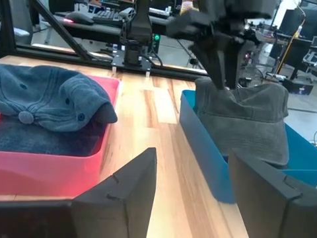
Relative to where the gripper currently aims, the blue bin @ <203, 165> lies 1.3 inches to the right and 5.0 inches down.
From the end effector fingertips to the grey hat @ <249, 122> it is 10.2 inches.
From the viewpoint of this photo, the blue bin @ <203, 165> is 13.0 inches away.
